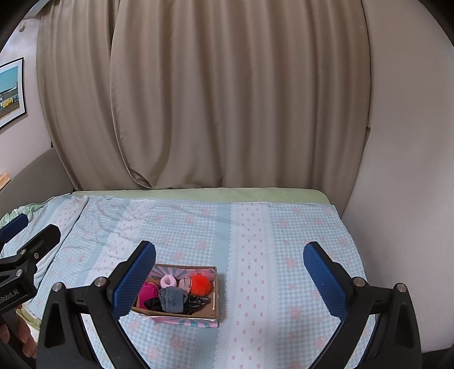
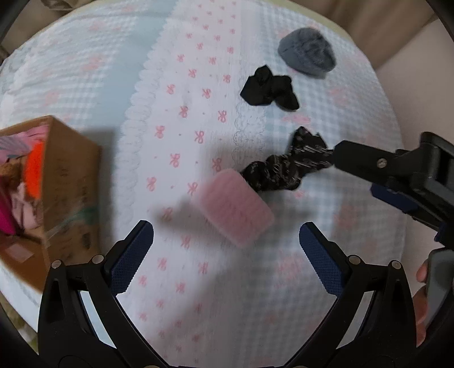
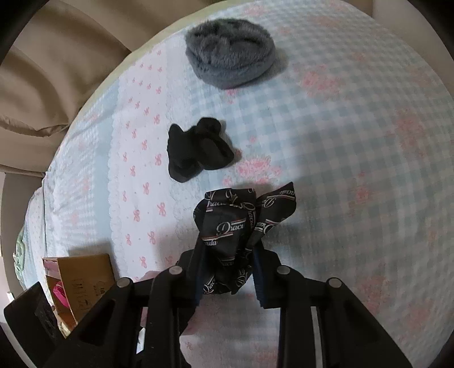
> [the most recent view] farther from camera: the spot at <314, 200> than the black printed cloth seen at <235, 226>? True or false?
True
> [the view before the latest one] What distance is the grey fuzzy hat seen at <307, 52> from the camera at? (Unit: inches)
Around 7.4 in
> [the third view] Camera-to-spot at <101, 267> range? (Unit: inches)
Around 8.3 in
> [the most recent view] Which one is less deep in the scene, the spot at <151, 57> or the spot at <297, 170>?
The spot at <297, 170>
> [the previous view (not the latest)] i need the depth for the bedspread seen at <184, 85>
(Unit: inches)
Around 8.2 in
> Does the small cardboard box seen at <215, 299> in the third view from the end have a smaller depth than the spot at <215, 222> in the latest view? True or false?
False
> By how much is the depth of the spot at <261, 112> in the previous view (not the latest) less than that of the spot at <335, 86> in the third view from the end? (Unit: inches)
16.9 in
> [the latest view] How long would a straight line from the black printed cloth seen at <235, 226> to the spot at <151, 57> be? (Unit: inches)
Around 14.7 in
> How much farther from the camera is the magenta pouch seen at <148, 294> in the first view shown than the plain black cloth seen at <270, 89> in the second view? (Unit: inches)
9.5 in
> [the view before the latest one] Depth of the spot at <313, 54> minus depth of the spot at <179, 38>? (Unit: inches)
Around -1.3 in
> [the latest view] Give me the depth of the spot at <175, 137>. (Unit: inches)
Around 6.1 in
